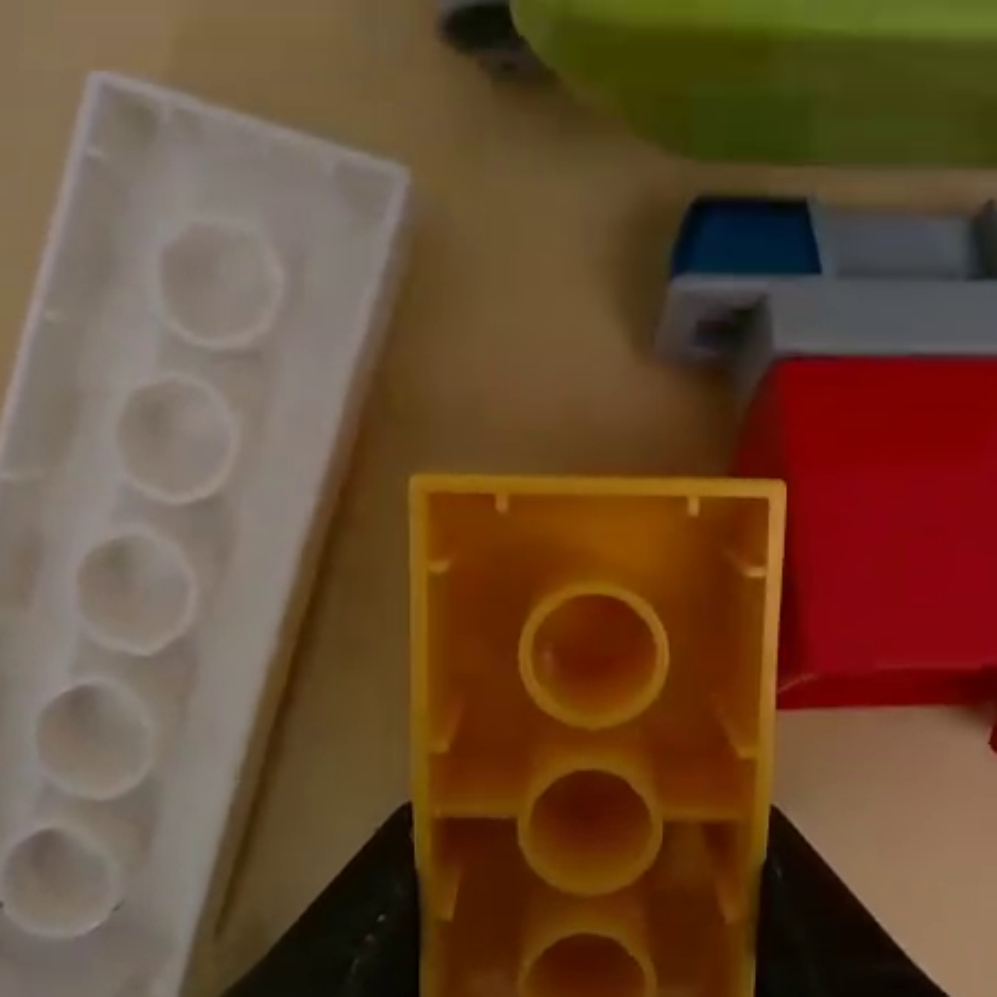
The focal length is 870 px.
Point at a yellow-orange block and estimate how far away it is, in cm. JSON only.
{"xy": [594, 667], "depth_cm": 8.5}
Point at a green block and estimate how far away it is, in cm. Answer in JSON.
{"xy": [911, 76], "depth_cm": 6.2}
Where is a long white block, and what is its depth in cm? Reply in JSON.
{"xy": [160, 510], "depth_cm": 9.2}
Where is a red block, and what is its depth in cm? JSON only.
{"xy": [944, 521], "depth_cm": 7.8}
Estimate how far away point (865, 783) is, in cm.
10.7
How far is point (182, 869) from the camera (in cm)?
9.6
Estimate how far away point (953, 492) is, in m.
0.078
